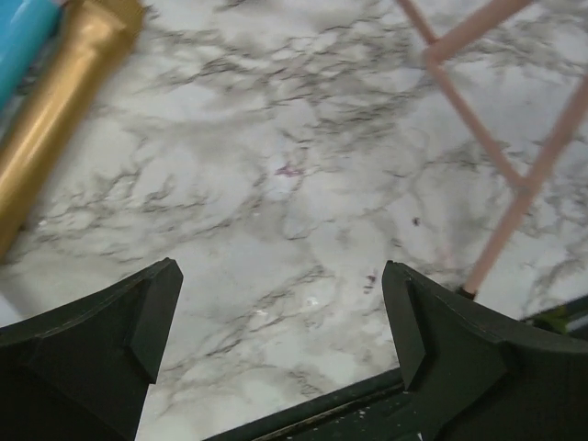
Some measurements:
Guess how far pixel (223, 200) is from the lens. Answer in cm. Answer: 30.7 centimetres
Estimate how far from the lens pixel (256, 155) is. Answer in cm. Answer: 32.0 centimetres
Report the depth difference of pixel (554, 26) with respect to pixel (352, 320). Answer in cm. Answer: 12.8 centimetres
Work out how far pixel (314, 108) is from the camera's viewpoint. Answer in cm. Answer: 34.2 centimetres
Distance of pixel (48, 14) from the lens? Answer in cm. Answer: 24.2 centimetres
From this vantage point, how far off is pixel (252, 333)? Answer in cm. Answer: 31.0 centimetres
I want to know how far pixel (554, 26) is from pixel (48, 14). Answer in cm. Answer: 57.4 centimetres
